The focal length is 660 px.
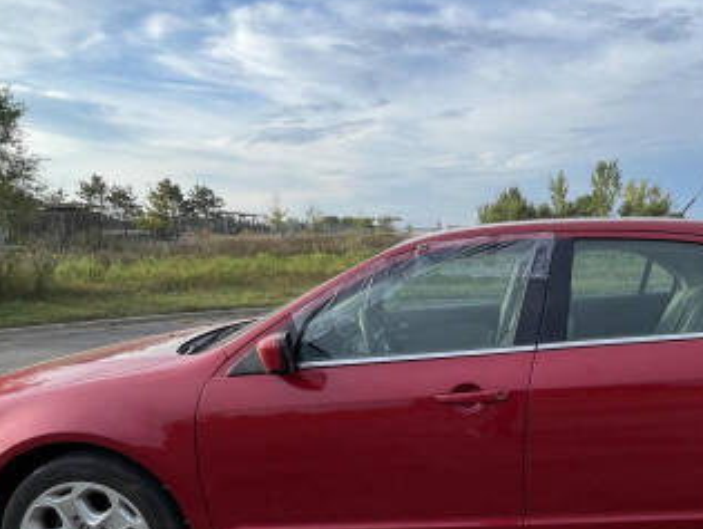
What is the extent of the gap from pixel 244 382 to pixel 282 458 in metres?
0.32

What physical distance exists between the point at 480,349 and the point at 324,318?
64cm

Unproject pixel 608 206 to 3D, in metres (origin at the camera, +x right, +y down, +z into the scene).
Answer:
(11.85, -2.66, 28.87)

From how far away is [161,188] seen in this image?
5305cm

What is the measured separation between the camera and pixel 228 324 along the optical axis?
3.56m

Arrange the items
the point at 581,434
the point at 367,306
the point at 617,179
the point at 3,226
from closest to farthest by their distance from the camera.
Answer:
the point at 581,434, the point at 367,306, the point at 3,226, the point at 617,179

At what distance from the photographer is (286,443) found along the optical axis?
2.51 m

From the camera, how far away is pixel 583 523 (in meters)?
2.31

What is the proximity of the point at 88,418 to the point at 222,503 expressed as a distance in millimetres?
600

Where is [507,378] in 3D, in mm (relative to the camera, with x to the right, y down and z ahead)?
(584, 426, 2341)

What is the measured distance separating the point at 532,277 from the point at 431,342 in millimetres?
479

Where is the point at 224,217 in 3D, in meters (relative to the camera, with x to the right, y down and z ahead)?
(-7.31, -2.61, 42.89)

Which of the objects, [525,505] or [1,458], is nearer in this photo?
[525,505]

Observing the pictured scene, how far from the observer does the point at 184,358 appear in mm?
2853

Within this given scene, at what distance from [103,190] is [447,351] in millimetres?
56397

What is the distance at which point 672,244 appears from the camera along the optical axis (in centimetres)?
254

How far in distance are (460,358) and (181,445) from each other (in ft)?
3.65

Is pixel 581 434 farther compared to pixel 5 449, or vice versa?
pixel 5 449

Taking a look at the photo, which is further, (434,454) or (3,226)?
(3,226)

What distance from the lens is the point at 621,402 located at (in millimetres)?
2239

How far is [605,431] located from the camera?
88.7 inches

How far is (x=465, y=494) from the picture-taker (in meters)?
2.39

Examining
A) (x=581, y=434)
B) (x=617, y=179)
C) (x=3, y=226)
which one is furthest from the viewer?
(x=617, y=179)
